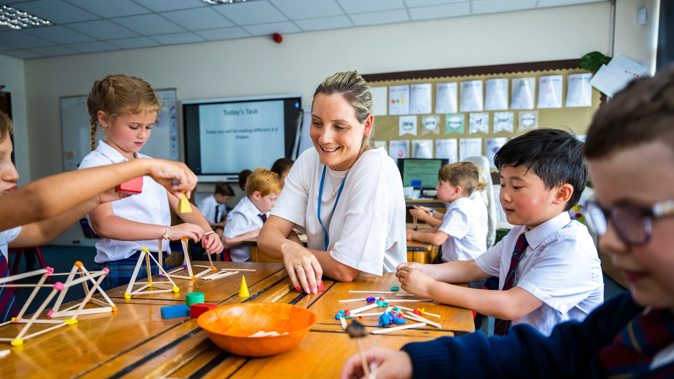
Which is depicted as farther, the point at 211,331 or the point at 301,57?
the point at 301,57

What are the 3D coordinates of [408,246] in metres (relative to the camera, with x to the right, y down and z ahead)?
(0.42, 0.33, 2.42)

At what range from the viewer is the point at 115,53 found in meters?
6.32

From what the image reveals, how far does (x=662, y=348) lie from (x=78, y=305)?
49.9 inches

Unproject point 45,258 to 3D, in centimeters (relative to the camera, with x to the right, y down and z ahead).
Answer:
(-406, 96, 582)

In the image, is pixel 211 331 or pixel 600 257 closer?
pixel 211 331

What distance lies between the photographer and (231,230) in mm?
3172

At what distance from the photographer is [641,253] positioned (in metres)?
0.51

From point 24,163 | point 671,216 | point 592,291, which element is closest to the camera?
point 671,216

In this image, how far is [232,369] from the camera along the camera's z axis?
794mm

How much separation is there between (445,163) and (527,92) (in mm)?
1279

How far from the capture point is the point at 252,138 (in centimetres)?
580

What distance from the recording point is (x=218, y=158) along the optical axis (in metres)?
5.95

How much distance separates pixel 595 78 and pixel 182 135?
211 inches

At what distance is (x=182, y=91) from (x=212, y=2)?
71.0 inches

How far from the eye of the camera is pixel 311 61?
5.55 meters

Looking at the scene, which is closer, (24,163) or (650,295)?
(650,295)

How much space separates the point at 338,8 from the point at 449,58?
1480 mm

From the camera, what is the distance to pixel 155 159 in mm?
874

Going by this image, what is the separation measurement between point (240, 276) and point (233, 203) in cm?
445

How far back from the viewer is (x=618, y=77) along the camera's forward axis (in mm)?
4574

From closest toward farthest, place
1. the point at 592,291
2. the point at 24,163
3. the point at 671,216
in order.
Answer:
1. the point at 671,216
2. the point at 592,291
3. the point at 24,163

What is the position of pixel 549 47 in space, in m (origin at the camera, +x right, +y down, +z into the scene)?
(2.44, -1.64, 4.80)
